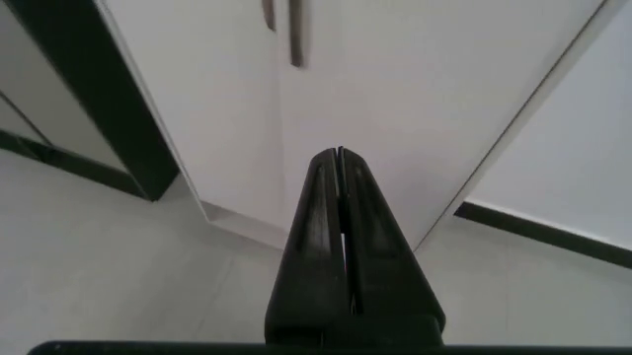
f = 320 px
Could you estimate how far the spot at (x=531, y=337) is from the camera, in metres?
0.694 m

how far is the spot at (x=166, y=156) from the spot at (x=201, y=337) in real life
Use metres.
0.477 m

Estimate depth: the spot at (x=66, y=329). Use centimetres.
73.7 cm

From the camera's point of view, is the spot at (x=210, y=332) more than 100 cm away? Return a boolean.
false

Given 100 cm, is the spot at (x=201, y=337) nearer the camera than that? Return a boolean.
true

